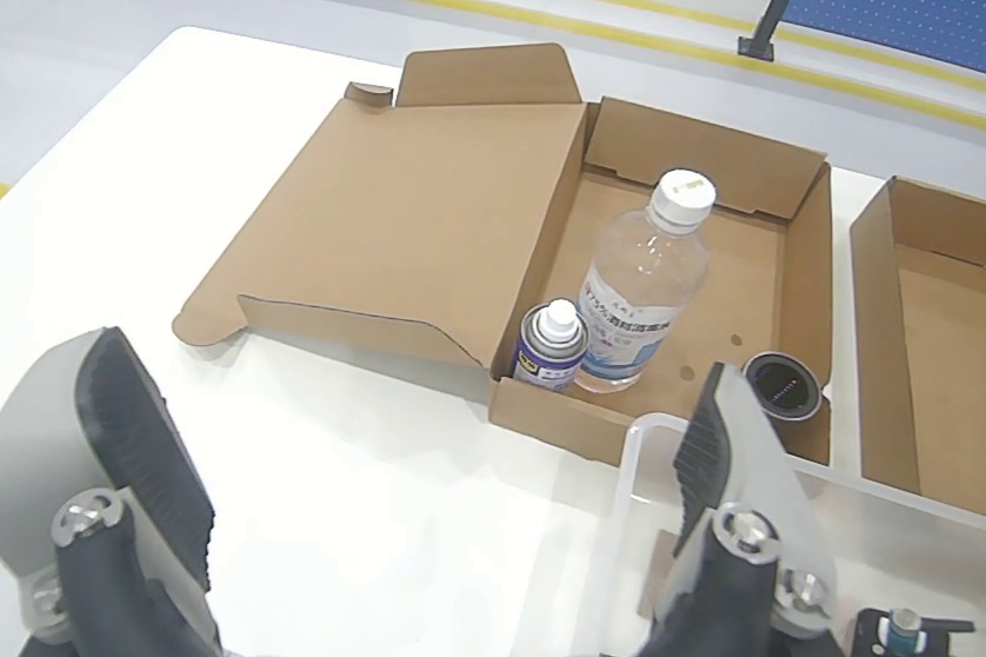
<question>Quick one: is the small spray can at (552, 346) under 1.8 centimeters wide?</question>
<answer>Nope</answer>
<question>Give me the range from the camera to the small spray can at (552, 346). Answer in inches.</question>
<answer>I'd estimate 13.5 inches.</answer>
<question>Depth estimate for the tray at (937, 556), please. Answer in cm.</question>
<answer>Estimated at 32.5 centimeters.</answer>
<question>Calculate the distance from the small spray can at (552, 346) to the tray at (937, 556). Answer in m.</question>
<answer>Approximately 0.269 meters.</answer>
